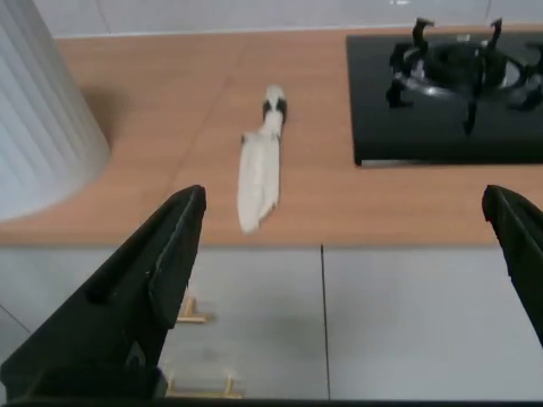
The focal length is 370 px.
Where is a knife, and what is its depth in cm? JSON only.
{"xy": [259, 176], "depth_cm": 33.8}
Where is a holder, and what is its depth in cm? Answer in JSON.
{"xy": [15, 113], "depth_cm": 31.4}
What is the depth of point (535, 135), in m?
0.389
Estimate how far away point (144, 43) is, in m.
0.646
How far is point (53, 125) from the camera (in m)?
0.345
